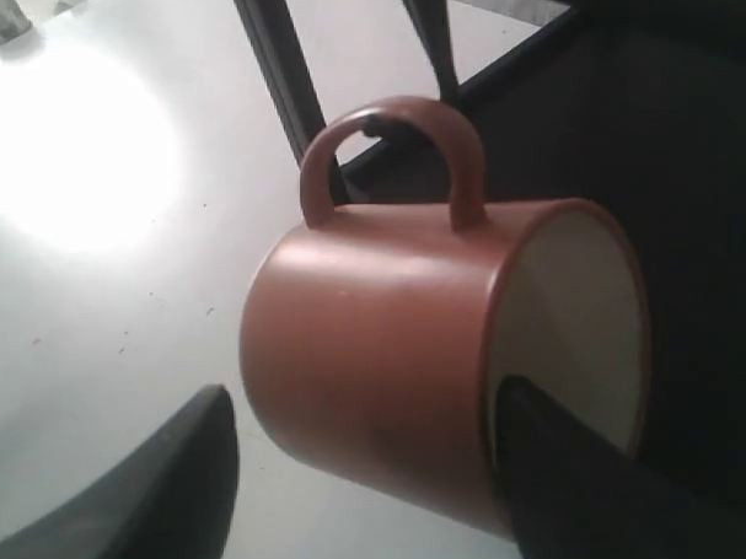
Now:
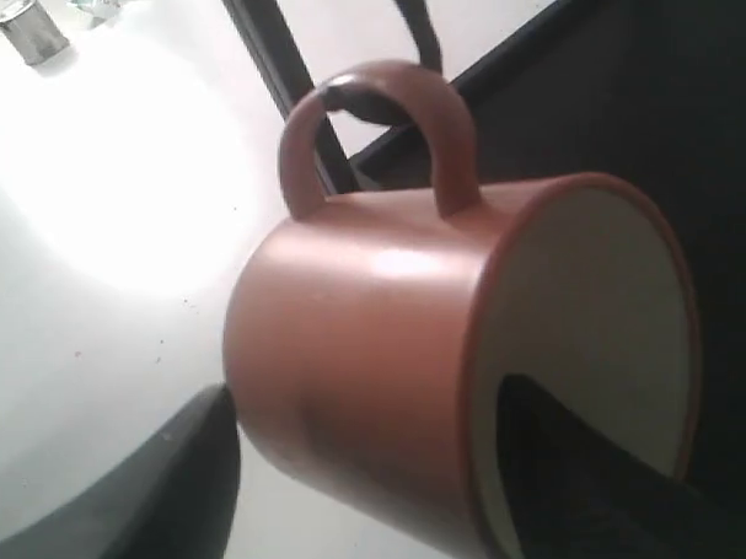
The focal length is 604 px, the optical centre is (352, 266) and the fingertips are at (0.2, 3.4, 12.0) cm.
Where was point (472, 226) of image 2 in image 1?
[481, 240]
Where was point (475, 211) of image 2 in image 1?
[482, 227]
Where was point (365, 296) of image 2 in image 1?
[389, 299]
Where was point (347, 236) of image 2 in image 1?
[366, 244]
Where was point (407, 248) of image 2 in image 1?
[427, 258]
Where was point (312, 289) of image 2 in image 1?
[335, 290]
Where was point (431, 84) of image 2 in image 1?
[452, 118]
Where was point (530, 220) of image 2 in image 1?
[532, 237]
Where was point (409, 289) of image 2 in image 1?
[431, 294]
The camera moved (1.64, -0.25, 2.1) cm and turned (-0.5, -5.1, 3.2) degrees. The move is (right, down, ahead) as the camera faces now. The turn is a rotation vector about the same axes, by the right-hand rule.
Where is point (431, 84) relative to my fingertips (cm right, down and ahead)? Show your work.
Match in image 1: (452, 118)
Lens distortion: small
With the camera's turn undone = (452, 118) rotated by (0.5, 5.1, -3.2) degrees = (500, 103)
Shift in x = 500 − 431 = 69 px
Pixels from centre = 500 − 352 = 148 px
Depth = (focal length × move right − pixels from centre × move ahead) ÷ shift = (604 × 1.64 − 148 × 2.1) ÷ 69 = (990.56 − 310.8) ÷ 69 = 679.76 ÷ 69 = 9.9 cm
Right of the camera = (x − centre x) × depth ÷ focal length = (431 − 352) × 9.9 ÷ 604 = 1.3 cm
Down from the camera = (y − centre y) × depth ÷ focal length = (84 − 266) × 9.9 ÷ 604 = -3.0 cm
From the fingertips = (right, down, depth) − fingertips = (1.3, -3.0, 9.9) − (0.2, 3.4, 12.0) = (1.1, -6.4, -2.1) cm
Would the fingertips close on that exact spot? no
